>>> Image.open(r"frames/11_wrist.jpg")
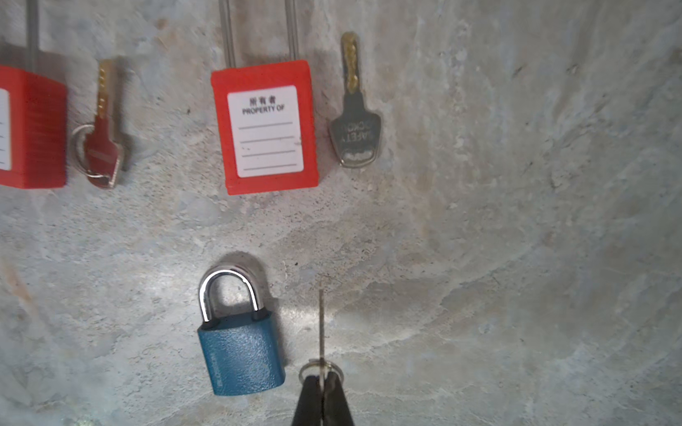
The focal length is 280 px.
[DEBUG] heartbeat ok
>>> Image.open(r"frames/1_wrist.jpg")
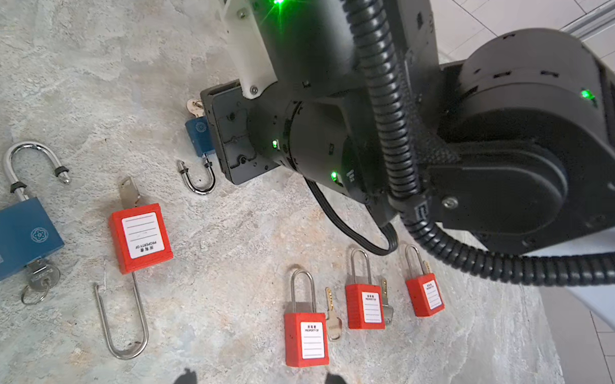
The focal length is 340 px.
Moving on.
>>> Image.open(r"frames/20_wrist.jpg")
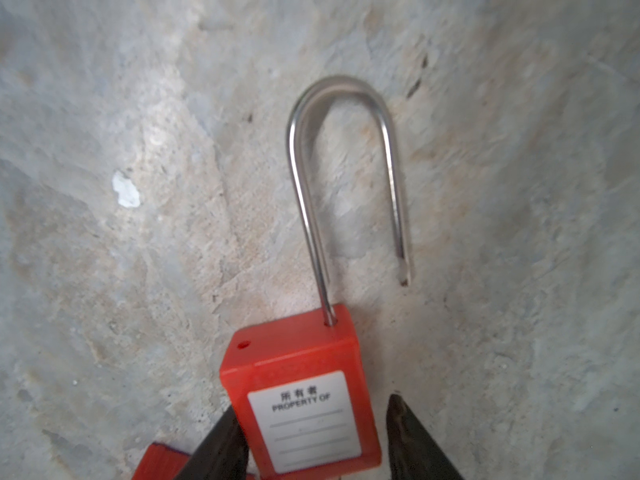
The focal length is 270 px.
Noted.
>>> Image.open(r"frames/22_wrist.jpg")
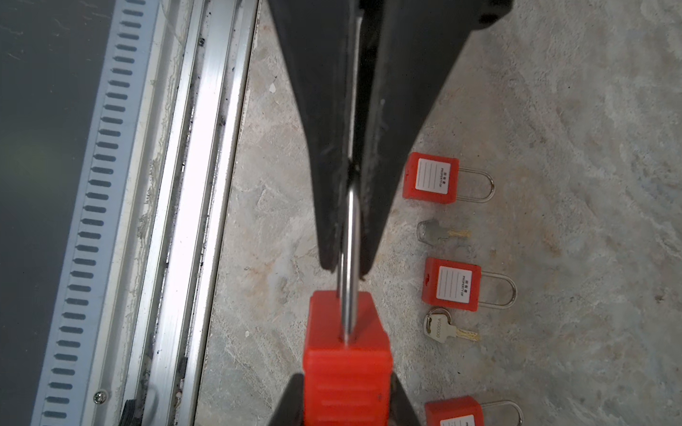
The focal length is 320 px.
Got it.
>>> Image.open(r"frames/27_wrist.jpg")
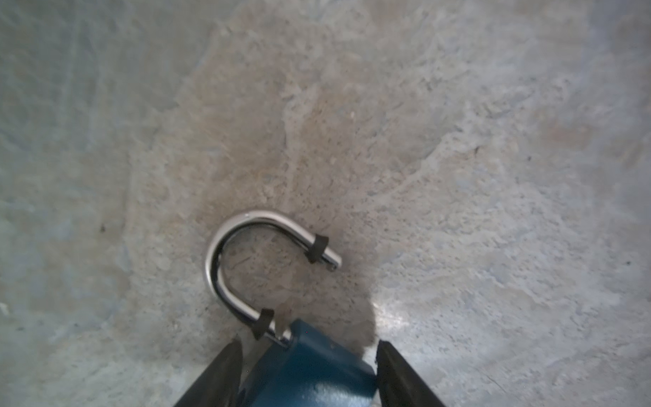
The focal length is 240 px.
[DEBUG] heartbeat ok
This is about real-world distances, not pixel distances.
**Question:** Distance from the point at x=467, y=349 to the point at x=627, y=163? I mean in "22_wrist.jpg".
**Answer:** Approx. 9.7 in

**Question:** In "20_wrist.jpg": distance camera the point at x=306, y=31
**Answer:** Approx. 2.7 in

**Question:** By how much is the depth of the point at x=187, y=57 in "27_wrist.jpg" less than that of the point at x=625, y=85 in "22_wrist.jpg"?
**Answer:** 10.8 in

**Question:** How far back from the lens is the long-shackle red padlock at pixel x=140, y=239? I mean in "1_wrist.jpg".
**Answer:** Approx. 10.0 in

